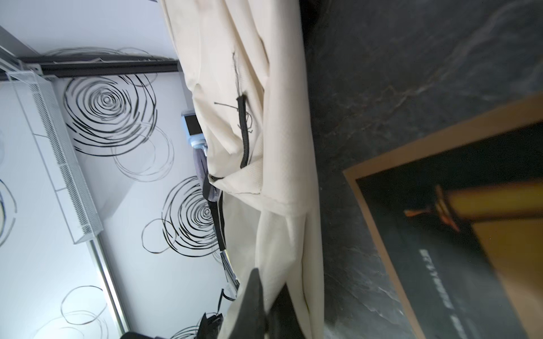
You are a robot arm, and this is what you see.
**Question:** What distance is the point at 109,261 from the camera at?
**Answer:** approximately 65.8 cm

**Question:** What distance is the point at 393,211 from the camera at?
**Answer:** approximately 9.6 cm

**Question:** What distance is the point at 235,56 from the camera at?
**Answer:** approximately 16.4 cm

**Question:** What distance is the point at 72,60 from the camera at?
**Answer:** approximately 57.8 cm

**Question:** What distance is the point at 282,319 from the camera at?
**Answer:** approximately 6.3 cm

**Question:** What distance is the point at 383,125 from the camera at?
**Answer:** approximately 10.4 cm

